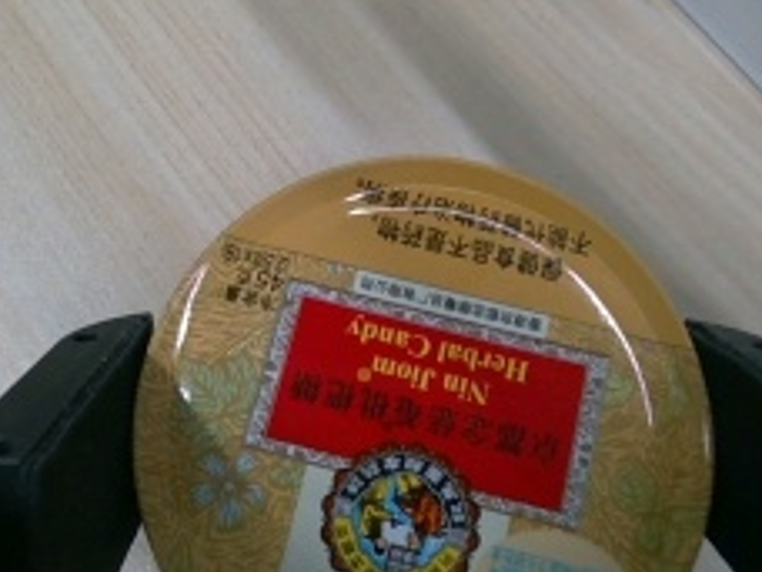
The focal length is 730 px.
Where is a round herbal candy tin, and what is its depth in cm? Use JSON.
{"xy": [422, 429], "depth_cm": 7.4}
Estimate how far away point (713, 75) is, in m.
0.13
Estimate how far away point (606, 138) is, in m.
0.13
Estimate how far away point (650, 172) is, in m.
0.13
